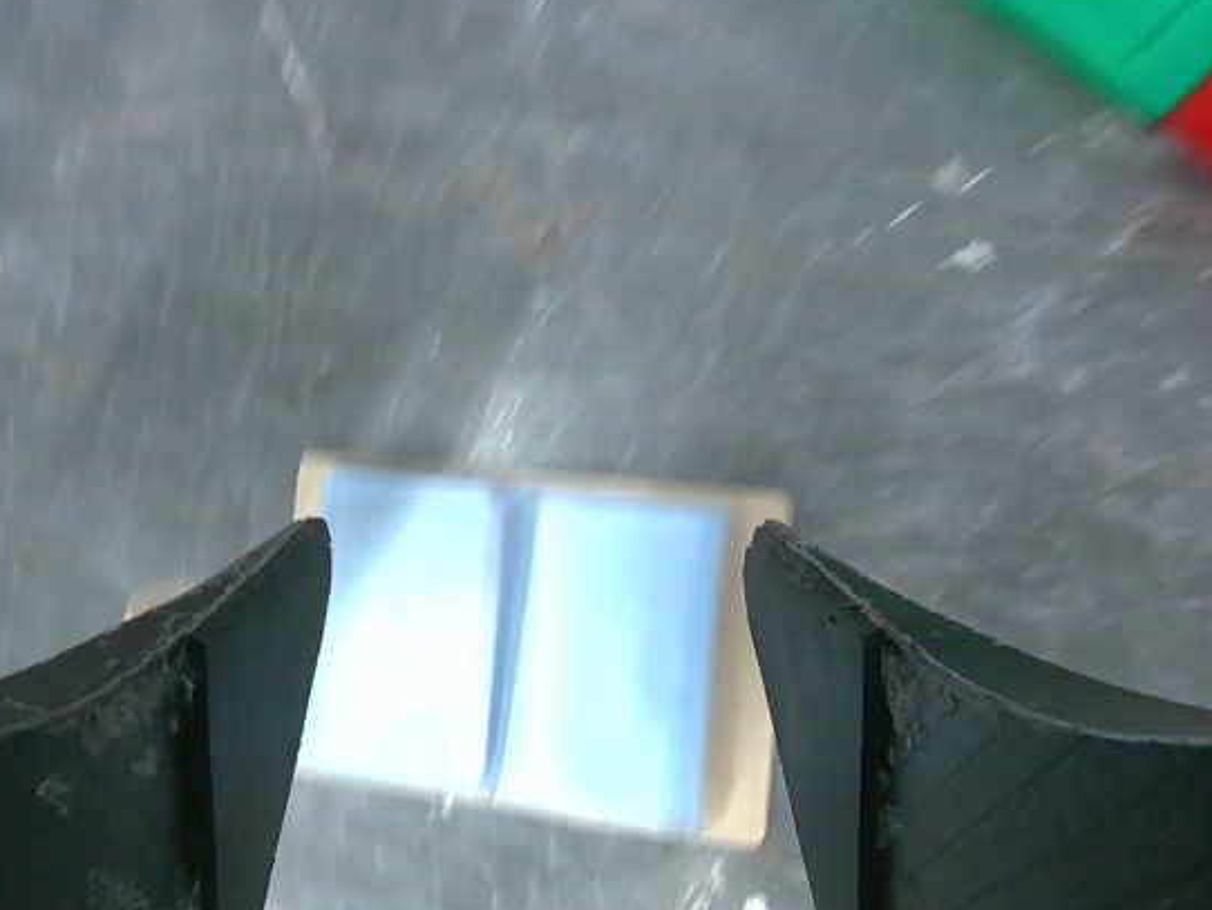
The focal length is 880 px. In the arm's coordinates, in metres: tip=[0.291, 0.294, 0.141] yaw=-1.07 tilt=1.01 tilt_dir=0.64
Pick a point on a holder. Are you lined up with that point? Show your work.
Holder: pixel (540, 647)
Going straight down, the gripper lands at: (620, 537)
Error right in the image ≈ -0.025 m
Error up in the image ≈ -0.033 m
Image right, in the arm's axes = (cos(yaw), sin(yaw)) = (cos(-1.07), sin(-1.07)) = (0.480, -0.877)
Image up, in the arm's axes = (-sin(yaw), cos(yaw)) = (0.877, 0.480)
Move = error right * image right + error up * image up = -0.025 * (0.480, -0.877) + (-0.033) * (0.877, 0.480) = (-0.041, 0.006) m
Target = tip + move = (0.291, 0.294) + (-0.041, 0.006) = (0.250, 0.300) m
Distance to move = sqrt((-0.041)^2 + 0.006^2) = 0.041 m
Lined up (within 0.02 m)? 0.041 >= 0.02, so no
